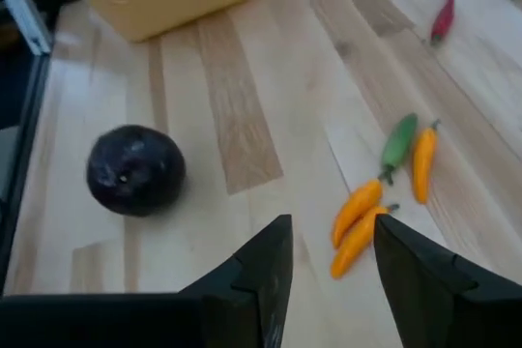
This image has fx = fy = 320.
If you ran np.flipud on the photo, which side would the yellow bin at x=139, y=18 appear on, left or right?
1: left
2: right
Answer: 1: left
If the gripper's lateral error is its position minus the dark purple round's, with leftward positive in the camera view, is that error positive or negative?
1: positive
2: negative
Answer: 2: negative
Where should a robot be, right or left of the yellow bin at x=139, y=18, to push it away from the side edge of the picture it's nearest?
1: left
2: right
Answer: 1: left
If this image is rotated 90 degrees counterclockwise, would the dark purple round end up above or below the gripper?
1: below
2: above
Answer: 1: below
